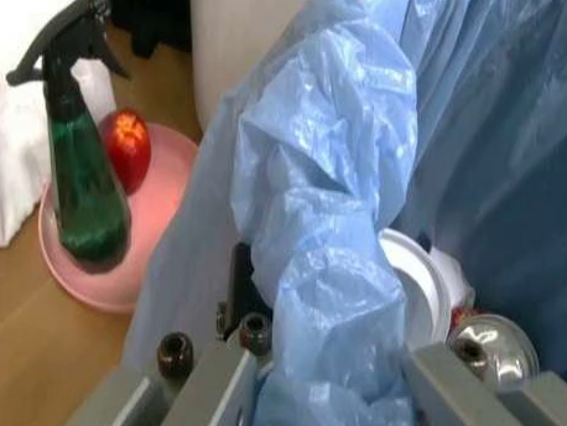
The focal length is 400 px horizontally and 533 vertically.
**Question:** Estimate depth: the green spray bottle @ 83,181.
**Answer:** Somewhere near 378 mm.

**Question:** What distance is the crinkled light-blue bag @ 463,119 from the camera at?
**Answer:** The crinkled light-blue bag @ 463,119 sits about 220 mm away.

**Question:** Please determine whether the white disc @ 416,286 is closer to the camera than the spot at 160,138. Reply YES or NO.
**Answer:** YES

**Question:** Which one is deeper in the image, the spot at 120,317 or the spot at 497,42?
**Answer:** Looks like the spot at 120,317.

**Question:** Find the depth of the spot at 458,175.
**Answer:** I'd estimate 241 mm.

**Question:** The spot at 419,219 closer than 400 mm to the lens? Reply YES or NO.
**Answer:** YES

**Question:** What distance is the spot at 380,0 from the camera at?
**Answer:** I'd say 139 mm.

